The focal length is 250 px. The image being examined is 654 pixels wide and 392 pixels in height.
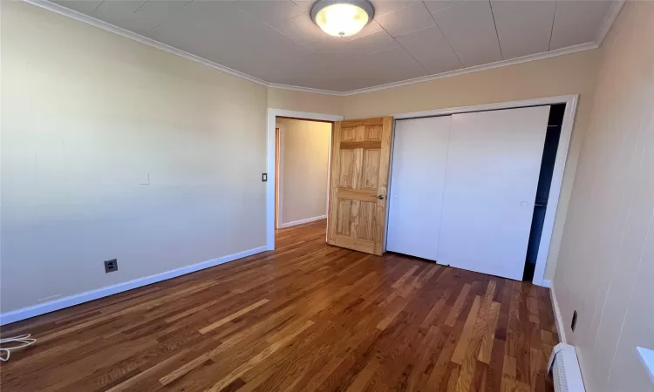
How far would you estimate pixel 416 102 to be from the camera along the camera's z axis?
3.29m

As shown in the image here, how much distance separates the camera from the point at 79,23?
2.00 m

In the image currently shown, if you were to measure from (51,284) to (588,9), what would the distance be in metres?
4.63

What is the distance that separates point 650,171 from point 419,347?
1559 mm

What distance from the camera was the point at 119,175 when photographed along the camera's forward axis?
2303 millimetres

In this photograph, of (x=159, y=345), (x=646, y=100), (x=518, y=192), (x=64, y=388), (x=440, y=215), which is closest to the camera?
(x=646, y=100)

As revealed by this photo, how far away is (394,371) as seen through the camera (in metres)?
1.56

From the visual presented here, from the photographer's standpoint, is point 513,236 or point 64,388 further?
point 513,236

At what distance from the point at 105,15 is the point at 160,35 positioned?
1.23ft

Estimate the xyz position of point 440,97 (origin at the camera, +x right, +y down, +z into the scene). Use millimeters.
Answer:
(1436, -1249, 3115)

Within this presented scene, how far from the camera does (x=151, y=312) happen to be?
2.11 m

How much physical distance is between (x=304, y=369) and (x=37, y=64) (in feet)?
9.60

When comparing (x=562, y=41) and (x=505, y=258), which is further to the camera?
(x=505, y=258)

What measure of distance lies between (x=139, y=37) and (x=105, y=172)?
1287 mm

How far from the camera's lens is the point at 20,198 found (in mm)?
1859

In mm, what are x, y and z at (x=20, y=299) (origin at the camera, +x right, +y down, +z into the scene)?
(-2393, 807, 1928)

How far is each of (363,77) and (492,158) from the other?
1.87 meters

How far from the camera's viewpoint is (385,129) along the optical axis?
342 cm

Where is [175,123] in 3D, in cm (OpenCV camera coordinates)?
(-161, -78, 263)

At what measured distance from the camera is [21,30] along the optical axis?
177 cm

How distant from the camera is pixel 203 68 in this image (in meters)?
2.79

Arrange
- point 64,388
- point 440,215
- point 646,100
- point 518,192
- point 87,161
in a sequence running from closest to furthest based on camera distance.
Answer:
1. point 646,100
2. point 64,388
3. point 87,161
4. point 518,192
5. point 440,215
